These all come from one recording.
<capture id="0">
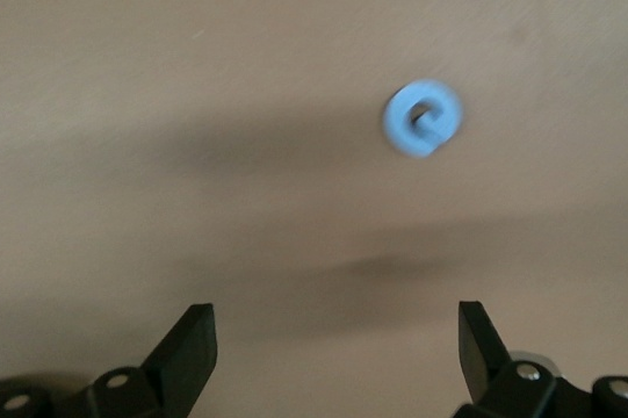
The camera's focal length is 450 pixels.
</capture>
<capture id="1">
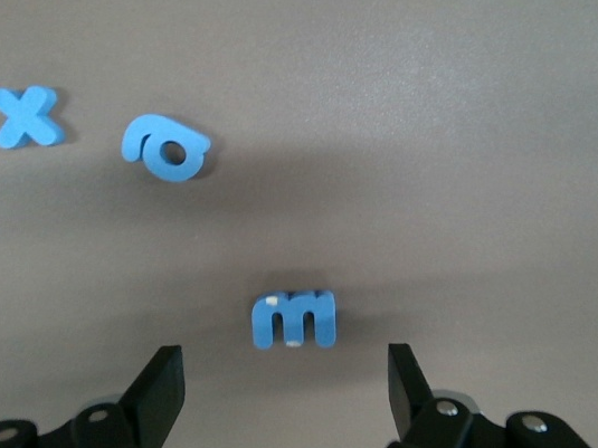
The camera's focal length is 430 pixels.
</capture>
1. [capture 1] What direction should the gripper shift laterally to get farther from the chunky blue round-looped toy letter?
Right.
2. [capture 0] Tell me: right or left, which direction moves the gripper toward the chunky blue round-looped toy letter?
Right.
